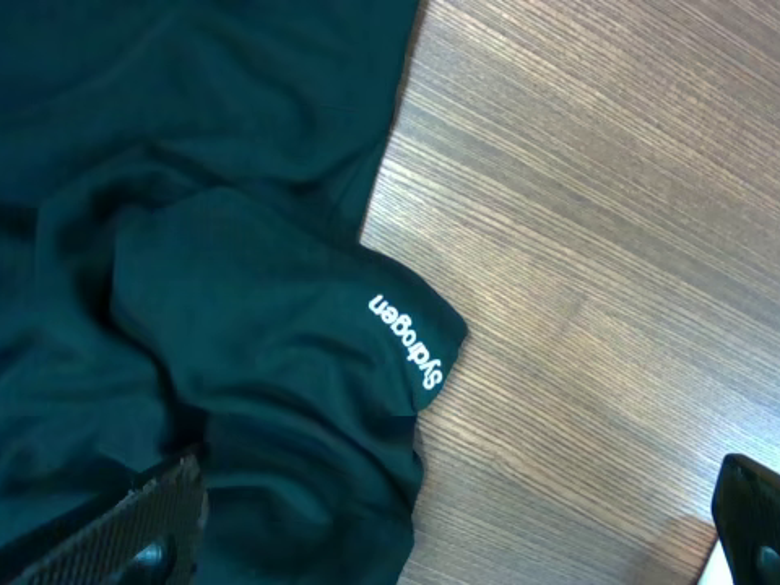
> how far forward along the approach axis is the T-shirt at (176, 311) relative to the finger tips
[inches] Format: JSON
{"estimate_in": 4.1}
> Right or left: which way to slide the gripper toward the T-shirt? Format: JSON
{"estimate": "left"}
